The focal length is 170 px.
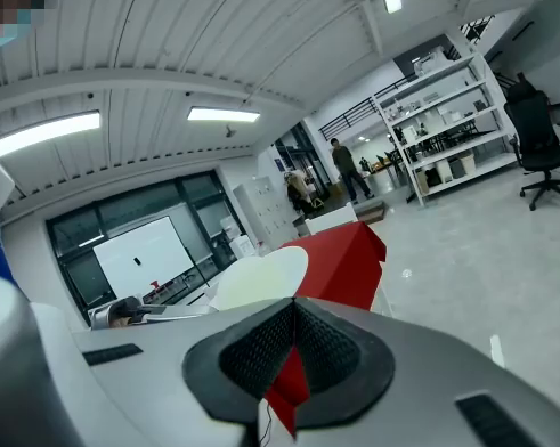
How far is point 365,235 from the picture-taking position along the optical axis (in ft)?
2.462

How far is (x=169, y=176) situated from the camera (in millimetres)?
3158

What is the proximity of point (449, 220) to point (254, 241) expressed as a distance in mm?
3551

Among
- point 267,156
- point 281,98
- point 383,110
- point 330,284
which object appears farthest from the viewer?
point 267,156

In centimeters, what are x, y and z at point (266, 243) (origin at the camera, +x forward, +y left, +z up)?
(372.4, 29.8, -43.4)

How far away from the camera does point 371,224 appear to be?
111.28 inches

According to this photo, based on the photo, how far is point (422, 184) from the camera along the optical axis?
2090 mm

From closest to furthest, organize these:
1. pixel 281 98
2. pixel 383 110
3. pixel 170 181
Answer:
pixel 383 110
pixel 281 98
pixel 170 181

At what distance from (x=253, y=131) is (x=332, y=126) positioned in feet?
12.145

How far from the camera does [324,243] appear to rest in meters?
0.789

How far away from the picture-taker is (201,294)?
2.738 metres

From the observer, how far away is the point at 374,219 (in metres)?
2.828

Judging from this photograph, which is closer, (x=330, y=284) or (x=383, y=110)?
(x=330, y=284)

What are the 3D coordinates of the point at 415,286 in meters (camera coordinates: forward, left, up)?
(1.063, -1.040, -0.501)

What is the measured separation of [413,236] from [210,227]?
11.873 ft

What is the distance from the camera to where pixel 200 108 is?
1.727 m

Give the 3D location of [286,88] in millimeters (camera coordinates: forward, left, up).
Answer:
(2571, -79, 2383)

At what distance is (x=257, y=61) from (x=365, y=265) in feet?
8.529

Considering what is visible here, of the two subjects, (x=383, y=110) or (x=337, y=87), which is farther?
(x=337, y=87)

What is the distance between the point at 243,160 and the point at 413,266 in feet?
13.888

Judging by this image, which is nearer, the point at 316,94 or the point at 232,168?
the point at 316,94

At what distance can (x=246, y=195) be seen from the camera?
3.575 m

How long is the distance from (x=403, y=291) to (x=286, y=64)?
10.210 ft
